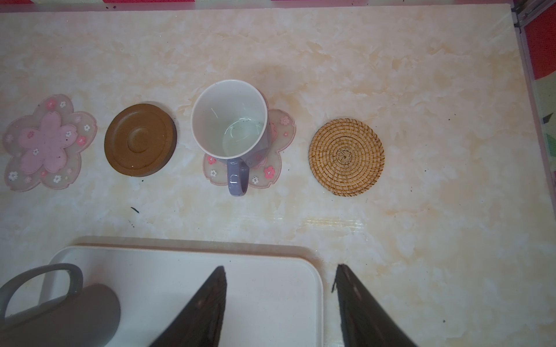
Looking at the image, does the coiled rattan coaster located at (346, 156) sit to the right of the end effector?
Yep

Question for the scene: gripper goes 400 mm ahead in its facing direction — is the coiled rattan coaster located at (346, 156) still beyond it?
Nope

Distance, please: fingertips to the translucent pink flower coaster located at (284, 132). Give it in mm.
231 mm

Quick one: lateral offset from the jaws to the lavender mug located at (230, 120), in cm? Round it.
Left 7 cm

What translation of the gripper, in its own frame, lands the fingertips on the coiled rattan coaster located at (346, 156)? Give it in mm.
Right 98 mm, down 26 mm and forward 203 mm

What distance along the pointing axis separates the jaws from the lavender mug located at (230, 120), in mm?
228 mm

